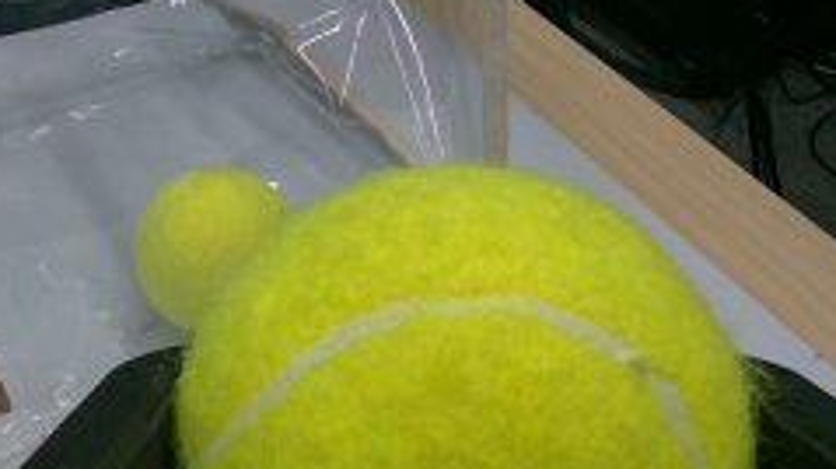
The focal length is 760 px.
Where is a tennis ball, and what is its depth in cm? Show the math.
Pixel: (218, 208)
Endpoints: (148, 294), (247, 171)
Span in the image = √((247 − 148)² + (294 − 171)²) = 158 px
Actual span ≈ 6.0 cm
Depth = focal length × actual span / span in the image = 760 × 6.0 / 158 = 28.9 cm
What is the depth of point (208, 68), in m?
0.436
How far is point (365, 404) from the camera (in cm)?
5.3
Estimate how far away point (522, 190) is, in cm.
6.4
